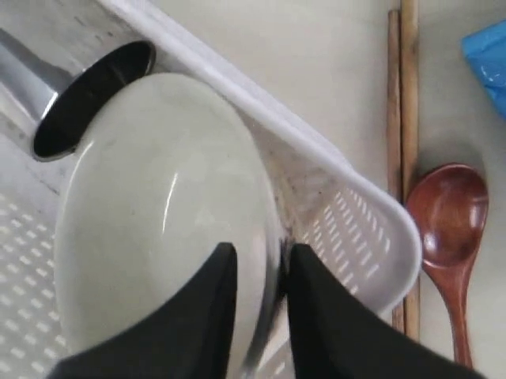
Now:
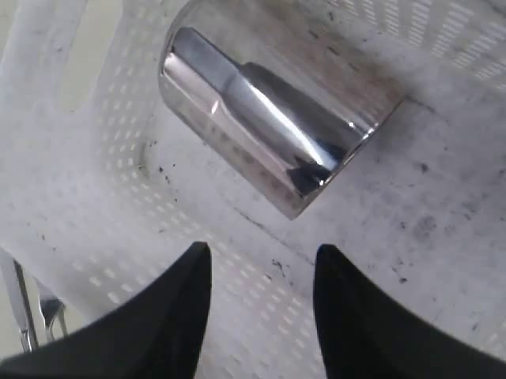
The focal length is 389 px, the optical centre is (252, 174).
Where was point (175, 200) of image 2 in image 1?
out of view
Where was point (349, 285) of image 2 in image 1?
on the gripper
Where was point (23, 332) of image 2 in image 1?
out of view
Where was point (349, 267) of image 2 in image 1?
on the gripper
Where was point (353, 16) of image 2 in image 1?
out of view
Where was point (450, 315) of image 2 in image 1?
hidden
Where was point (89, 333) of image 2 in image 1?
on the gripper
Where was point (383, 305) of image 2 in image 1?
on the gripper
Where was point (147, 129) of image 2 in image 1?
out of view
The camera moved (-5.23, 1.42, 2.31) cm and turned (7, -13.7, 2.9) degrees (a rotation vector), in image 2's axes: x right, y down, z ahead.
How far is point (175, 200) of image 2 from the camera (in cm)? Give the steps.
Match in image 1: out of view, so can't triangulate
Depth by eye ~ 22.5 cm
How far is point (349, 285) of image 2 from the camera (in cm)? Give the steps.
Match in image 1: it moves with the camera, so can't triangulate
Depth by eye ~ 9.0 cm
